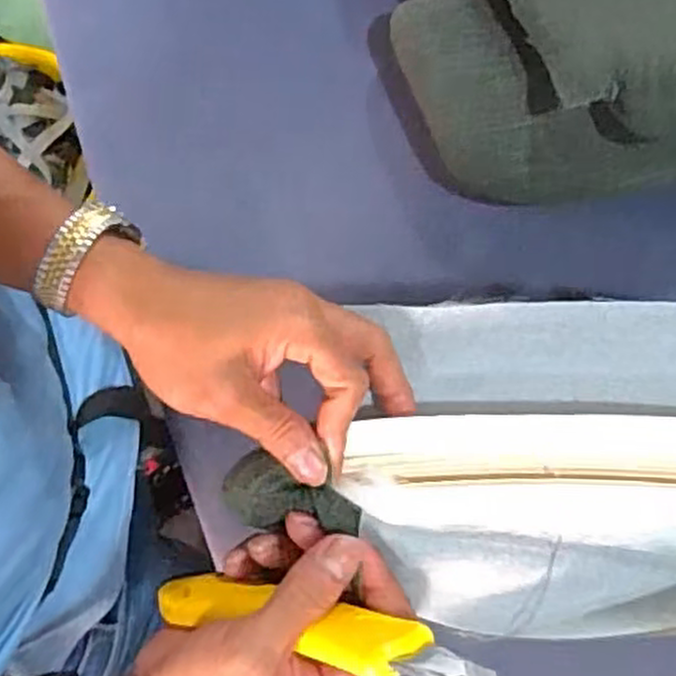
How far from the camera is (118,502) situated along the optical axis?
0.48 meters

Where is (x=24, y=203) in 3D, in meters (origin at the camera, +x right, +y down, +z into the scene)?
(-0.142, -0.061, 0.331)

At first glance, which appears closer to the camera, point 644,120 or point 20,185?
point 20,185

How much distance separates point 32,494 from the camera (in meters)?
0.37

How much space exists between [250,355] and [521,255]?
0.34 meters

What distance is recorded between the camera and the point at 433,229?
0.62 m

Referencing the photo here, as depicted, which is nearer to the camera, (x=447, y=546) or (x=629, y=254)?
(x=447, y=546)

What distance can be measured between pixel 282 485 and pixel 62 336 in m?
0.19

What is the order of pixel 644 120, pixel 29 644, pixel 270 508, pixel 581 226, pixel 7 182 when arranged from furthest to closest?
pixel 581 226 > pixel 644 120 > pixel 29 644 > pixel 270 508 > pixel 7 182

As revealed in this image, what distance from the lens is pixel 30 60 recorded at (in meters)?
1.05

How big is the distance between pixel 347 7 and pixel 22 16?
611mm

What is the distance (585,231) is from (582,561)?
320mm

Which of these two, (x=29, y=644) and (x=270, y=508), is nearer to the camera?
(x=270, y=508)

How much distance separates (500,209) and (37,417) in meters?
0.39

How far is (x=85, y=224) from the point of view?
332 millimetres

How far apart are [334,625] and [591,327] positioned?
189mm

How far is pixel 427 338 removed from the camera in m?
0.40

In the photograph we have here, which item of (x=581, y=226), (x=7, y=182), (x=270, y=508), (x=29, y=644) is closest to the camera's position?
(x=7, y=182)

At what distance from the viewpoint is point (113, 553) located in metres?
0.48

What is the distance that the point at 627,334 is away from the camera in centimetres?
39.3

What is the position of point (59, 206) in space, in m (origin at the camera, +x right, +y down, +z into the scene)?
(-0.128, -0.061, 0.336)

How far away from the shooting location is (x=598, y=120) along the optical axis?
0.54 m

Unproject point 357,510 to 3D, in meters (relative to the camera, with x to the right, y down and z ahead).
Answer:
(0.008, 0.075, 0.354)
